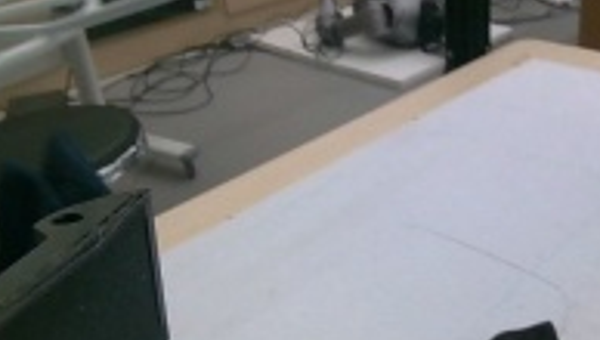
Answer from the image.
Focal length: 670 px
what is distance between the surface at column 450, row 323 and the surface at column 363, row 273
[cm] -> 6.9
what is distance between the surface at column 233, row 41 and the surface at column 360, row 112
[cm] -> 95.6
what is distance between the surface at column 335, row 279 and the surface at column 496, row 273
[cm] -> 9.8
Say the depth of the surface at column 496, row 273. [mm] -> 391
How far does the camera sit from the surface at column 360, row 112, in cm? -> 218.7
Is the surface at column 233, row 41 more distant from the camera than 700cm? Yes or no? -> No
